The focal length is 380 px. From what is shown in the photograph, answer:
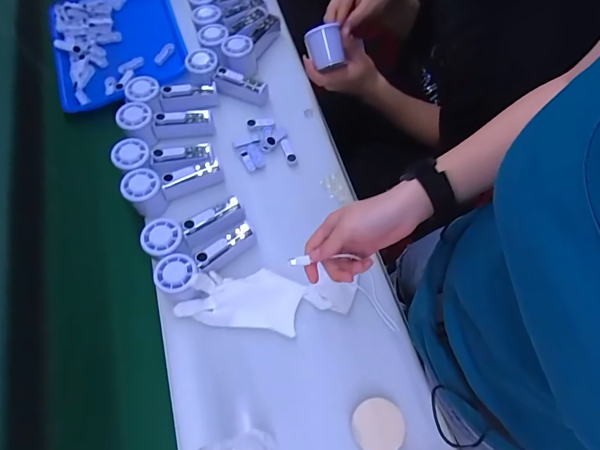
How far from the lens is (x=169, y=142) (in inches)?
26.99

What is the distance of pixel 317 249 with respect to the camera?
401mm

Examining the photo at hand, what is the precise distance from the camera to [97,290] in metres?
1.047

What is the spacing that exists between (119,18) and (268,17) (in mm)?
341

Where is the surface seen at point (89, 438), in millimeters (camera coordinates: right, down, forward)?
(-401, 409, 708)

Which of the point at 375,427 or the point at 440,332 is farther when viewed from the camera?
the point at 375,427

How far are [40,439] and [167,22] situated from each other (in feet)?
2.813

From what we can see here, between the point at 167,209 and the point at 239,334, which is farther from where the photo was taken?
the point at 167,209

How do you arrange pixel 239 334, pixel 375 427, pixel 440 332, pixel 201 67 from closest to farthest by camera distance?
pixel 440 332 → pixel 375 427 → pixel 239 334 → pixel 201 67

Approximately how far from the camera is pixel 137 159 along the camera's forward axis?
1.967ft

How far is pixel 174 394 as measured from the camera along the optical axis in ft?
1.623

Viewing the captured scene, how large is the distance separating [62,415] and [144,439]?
0.529 feet

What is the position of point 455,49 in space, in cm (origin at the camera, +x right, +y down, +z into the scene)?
(27.6, -31.0, 67.8)

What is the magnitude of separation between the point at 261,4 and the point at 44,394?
86.6 cm

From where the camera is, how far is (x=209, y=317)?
529 millimetres

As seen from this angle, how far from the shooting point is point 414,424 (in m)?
0.462

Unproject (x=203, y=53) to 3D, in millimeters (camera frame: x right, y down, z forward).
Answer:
(-173, -308, 696)

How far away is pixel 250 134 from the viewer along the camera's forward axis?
2.218ft

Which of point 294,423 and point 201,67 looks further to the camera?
point 201,67

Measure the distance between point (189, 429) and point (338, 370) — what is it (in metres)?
0.205

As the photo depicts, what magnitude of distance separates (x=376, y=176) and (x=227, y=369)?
0.775 m

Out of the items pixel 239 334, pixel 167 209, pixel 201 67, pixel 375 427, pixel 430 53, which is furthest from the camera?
pixel 430 53

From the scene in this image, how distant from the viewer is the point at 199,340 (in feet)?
1.716
